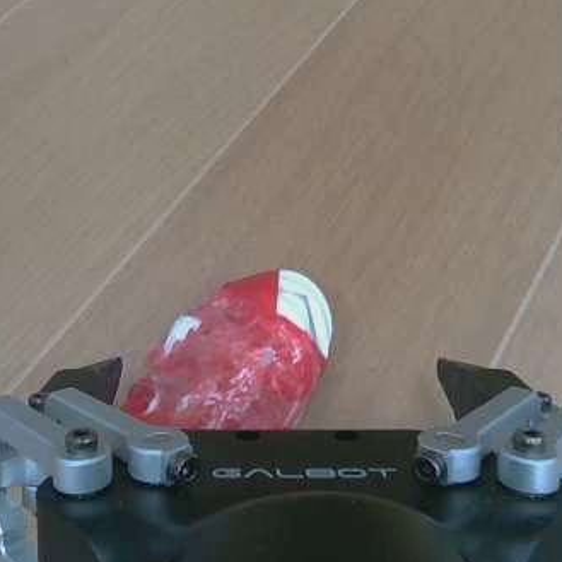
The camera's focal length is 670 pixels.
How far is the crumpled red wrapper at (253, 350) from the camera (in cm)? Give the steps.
Physical size ≈ 6.0 cm
Endpoints: (152, 350), (330, 350)
Apparent size = 330 − 152 = 178 px
Distance = focal length × physical size / apparent size = 670 × 6.0 / 178 = 22.6 cm
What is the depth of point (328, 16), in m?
0.340
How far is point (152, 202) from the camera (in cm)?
28.3
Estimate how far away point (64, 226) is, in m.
0.277
